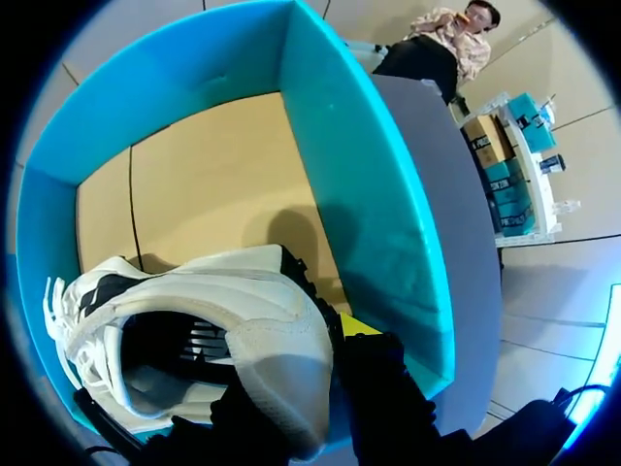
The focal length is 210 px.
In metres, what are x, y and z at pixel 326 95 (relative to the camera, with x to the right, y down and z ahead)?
(0.001, -0.092, 0.109)

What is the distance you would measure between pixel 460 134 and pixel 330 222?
0.333 m

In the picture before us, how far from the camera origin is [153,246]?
0.529ft

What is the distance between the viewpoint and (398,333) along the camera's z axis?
120mm

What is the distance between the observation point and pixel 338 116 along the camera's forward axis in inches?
4.21

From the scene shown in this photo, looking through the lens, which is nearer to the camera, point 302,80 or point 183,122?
point 302,80

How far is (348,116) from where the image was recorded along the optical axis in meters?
0.097

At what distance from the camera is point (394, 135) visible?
7.7 centimetres

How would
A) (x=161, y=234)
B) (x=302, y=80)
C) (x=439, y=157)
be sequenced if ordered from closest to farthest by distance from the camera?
(x=302, y=80), (x=161, y=234), (x=439, y=157)

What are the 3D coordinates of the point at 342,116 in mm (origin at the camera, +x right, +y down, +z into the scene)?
(10, -71, 103)

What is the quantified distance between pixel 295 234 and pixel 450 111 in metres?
2.121

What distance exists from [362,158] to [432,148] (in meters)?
0.239

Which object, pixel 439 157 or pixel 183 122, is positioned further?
pixel 439 157

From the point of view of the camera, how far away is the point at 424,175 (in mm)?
253

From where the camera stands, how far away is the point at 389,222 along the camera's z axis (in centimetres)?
9.8

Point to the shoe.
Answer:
[222, 301]

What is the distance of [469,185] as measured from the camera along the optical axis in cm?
27.8

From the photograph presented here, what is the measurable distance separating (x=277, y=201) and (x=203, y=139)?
0.116 m
